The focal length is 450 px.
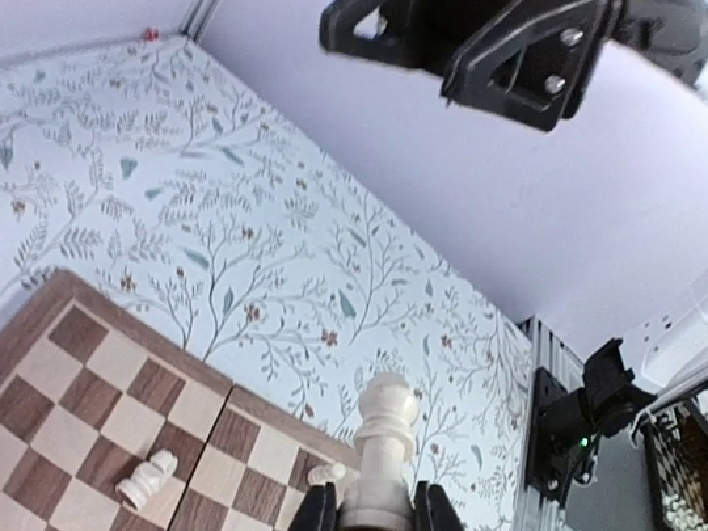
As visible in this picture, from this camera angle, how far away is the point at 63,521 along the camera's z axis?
0.169 metres

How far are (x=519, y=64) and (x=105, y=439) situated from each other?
0.274m

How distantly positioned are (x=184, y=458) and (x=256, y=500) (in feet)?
0.165

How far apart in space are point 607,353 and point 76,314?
50.3cm

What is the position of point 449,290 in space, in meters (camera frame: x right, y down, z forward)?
(0.123, 0.032, 0.569)

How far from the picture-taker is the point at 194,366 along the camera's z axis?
0.275 m

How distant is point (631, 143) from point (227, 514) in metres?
0.621

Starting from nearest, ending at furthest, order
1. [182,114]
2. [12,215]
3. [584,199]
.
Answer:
[12,215], [182,114], [584,199]

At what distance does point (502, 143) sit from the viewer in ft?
1.900

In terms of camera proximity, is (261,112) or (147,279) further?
(261,112)

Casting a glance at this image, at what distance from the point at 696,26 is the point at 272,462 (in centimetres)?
36.9

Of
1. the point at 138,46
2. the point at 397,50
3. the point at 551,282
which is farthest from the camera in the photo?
the point at 551,282

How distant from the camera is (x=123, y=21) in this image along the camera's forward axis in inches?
19.99

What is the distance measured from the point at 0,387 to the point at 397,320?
0.372 metres

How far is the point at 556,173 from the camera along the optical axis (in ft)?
1.878

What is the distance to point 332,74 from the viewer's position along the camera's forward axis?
61.1 centimetres

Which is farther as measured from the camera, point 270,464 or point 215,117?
point 215,117

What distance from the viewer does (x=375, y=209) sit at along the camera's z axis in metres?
0.586

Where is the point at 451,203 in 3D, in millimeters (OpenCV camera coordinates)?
(144, -91, 645)

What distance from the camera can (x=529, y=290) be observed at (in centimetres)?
67.0

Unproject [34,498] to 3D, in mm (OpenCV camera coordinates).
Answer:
(-165, 117, 167)

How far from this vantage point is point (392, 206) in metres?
0.677

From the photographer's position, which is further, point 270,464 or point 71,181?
point 71,181
